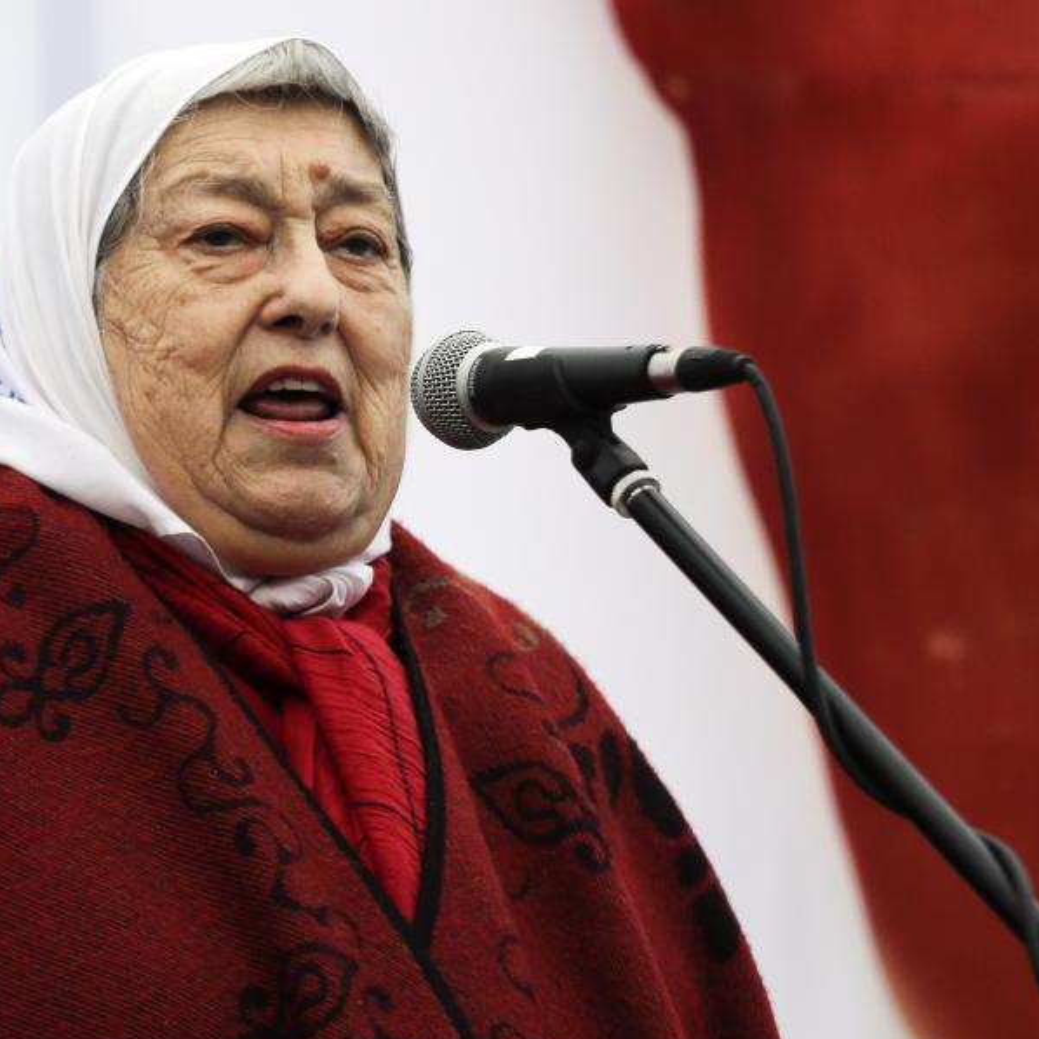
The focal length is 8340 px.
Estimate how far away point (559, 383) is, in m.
3.757
